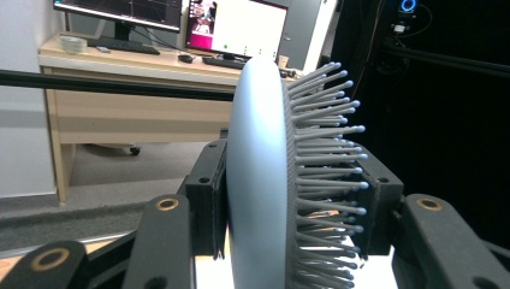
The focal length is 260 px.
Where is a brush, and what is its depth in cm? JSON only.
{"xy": [291, 237], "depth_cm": 7.3}
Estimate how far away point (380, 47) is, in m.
1.29
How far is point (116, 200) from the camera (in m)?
1.41
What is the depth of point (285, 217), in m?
0.07
